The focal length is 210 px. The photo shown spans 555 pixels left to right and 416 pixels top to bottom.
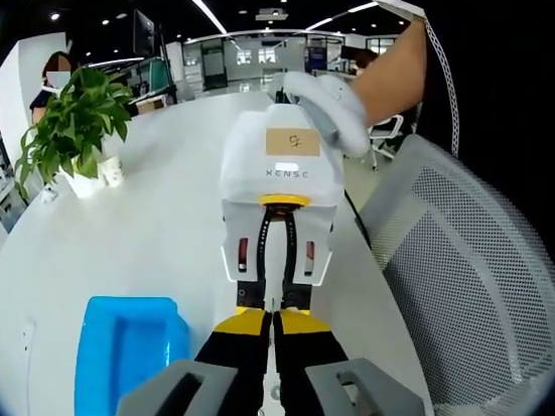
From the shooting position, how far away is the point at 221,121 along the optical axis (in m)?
0.775

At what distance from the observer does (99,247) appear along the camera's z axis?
27.7cm

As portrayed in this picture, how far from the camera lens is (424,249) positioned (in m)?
0.225

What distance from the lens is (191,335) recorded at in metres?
0.185

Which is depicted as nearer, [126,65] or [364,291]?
[364,291]

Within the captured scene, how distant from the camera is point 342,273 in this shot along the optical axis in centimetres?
24.5

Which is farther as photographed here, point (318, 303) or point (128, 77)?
point (128, 77)

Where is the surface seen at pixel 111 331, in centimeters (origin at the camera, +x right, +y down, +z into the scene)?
(-19.6, 14.6, 16.1)

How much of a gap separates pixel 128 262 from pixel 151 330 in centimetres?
12.8

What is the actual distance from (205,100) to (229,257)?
142.9cm

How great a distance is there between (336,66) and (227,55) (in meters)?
2.741

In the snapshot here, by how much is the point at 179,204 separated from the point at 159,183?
11.7 centimetres

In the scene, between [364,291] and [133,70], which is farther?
[133,70]

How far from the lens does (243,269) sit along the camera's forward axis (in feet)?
0.512

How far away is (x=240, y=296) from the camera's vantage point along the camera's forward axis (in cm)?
15.3

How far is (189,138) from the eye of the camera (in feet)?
2.108

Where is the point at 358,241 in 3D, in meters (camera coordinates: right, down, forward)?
(0.115, 0.046, 0.285)

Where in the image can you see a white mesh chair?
(477, 274)
